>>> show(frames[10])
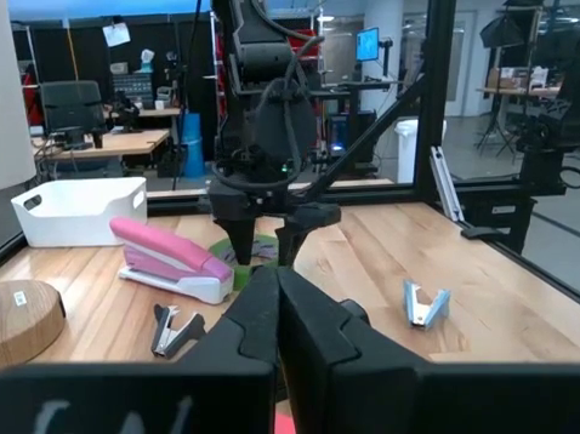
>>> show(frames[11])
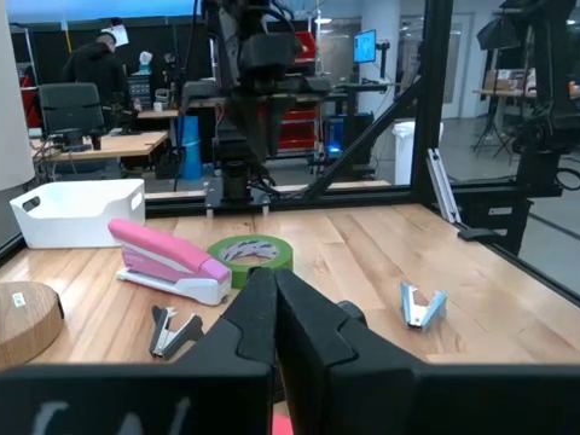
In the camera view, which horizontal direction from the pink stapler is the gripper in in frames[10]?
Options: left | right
right
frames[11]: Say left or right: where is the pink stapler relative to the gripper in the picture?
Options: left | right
left
